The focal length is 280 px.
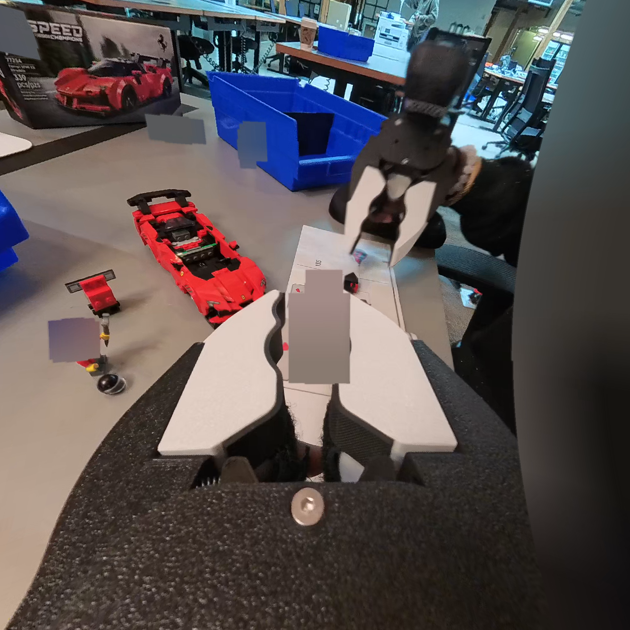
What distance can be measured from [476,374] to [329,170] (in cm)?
36.8

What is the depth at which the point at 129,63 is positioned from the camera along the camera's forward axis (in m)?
0.48

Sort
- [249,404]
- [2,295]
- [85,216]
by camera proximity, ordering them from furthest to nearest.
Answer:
[85,216]
[2,295]
[249,404]

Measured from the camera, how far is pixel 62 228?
11.52 inches

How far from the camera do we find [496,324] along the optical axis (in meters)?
0.31

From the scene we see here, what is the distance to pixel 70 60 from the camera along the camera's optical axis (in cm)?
42.3

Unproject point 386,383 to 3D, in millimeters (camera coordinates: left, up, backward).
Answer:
(-20, -19, -79)

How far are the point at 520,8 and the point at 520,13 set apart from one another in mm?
77

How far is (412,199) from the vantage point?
289 millimetres

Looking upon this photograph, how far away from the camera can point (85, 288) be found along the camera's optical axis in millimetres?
210

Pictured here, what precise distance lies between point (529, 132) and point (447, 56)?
3940 mm

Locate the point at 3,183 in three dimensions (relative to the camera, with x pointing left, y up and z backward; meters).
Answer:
(0.374, 0.158, -0.325)

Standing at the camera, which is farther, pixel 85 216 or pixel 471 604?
pixel 85 216

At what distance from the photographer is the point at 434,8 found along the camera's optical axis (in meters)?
3.19

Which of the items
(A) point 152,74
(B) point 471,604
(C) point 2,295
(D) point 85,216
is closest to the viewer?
(B) point 471,604

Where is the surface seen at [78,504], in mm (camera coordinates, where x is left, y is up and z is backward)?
(46, -37, -53)

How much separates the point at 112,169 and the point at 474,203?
511 millimetres

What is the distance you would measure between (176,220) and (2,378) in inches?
7.33

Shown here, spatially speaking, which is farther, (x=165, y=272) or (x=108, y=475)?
(x=165, y=272)

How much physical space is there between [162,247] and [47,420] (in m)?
0.16

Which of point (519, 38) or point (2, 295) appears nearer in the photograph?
point (2, 295)

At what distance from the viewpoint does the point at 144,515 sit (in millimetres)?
49

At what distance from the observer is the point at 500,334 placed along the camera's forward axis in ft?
0.96
